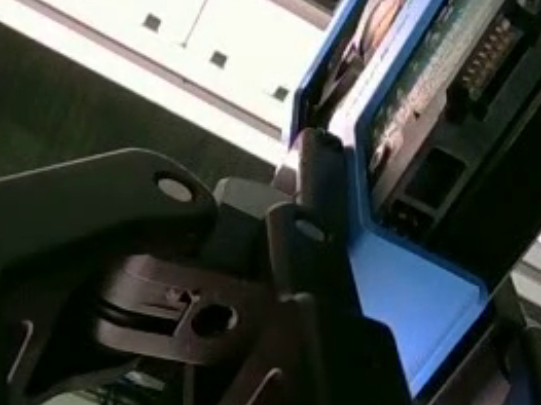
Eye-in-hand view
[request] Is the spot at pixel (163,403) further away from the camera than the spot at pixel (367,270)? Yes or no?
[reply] Yes
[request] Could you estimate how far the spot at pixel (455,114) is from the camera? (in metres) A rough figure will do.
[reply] Around 0.13 m
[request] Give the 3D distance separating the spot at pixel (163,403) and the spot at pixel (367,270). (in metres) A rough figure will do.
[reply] Around 1.11 m
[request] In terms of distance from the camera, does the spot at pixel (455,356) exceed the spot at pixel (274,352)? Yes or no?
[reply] Yes
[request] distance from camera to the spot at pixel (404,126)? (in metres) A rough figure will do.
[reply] Around 0.14 m
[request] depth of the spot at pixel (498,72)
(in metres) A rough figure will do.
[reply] Around 0.12 m
